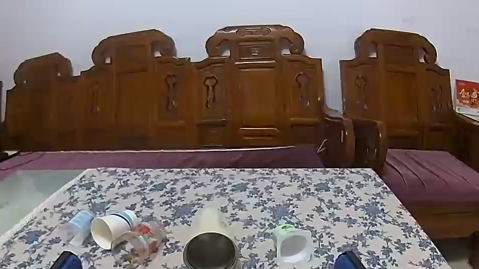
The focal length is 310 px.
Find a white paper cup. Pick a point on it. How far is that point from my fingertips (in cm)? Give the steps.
Where the fingertips would meet: at (210, 254), depth ≈ 12.9 cm
White paper cup: at (108, 228), depth ≈ 57.7 cm
Forward = object depth − fingertip depth = 57.7 − 12.9 = 44.8 cm
Right of the fingertips ≈ -19.7 cm
Down from the fingertips ≈ 7.9 cm
Straight-line distance = √(forward² + right² + down²) = √(44.8² + (-19.7)² + 7.9²) = 49.6 cm
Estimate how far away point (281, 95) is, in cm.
155.0
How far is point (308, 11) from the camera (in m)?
1.449
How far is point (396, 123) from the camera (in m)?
1.434
